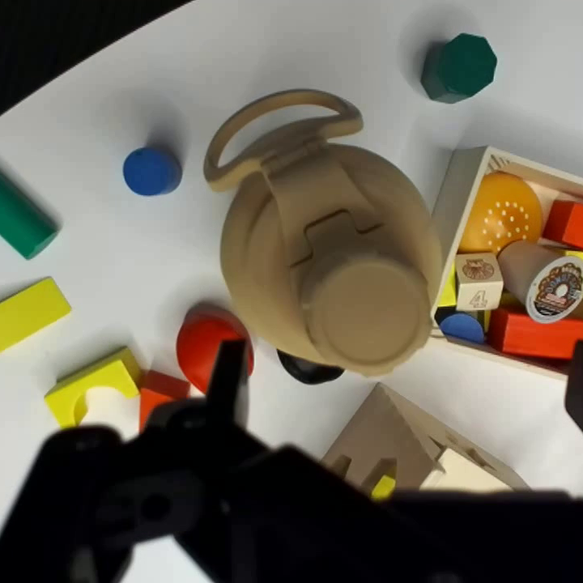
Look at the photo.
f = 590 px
**Is the lid near (372, 312) over 6 cm across?**
No

**With respect to the camera, is the pale block near (479, 282) moved farther or closer when it's brought to the lid near (372, 312)?**
closer

**For the pod near (560, 287), the stationary target, which direction must the lid near (372, 312) be moved horizontally in the image?**
right

**quick one: does the lid near (372, 312) move right or left to get to the pale block near (479, 282)?**
right

